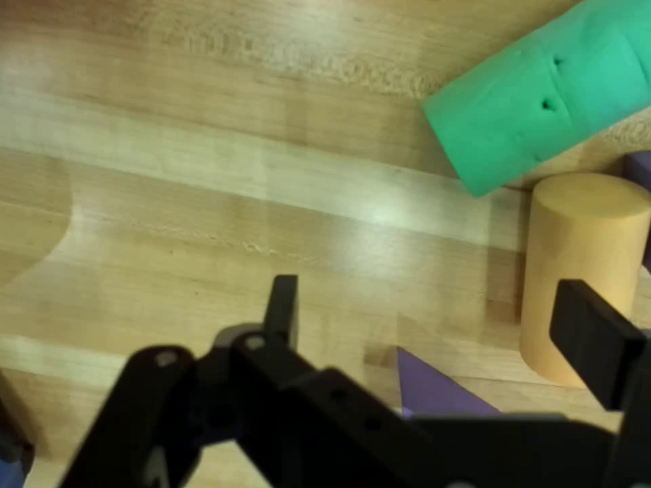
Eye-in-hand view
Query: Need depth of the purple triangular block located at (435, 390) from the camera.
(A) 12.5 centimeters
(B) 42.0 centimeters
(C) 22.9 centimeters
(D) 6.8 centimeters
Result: (C)
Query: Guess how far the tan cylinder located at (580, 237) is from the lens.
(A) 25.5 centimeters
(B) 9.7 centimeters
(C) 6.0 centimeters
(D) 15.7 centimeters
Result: (D)
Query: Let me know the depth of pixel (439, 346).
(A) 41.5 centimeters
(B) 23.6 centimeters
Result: (B)
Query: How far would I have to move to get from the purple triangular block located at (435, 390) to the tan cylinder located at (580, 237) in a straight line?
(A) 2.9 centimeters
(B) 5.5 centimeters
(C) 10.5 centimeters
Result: (C)
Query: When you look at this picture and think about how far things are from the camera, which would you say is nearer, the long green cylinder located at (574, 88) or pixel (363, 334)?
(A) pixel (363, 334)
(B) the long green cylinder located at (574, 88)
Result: (B)
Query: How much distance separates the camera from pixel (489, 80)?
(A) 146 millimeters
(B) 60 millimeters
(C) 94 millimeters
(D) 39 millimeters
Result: (A)
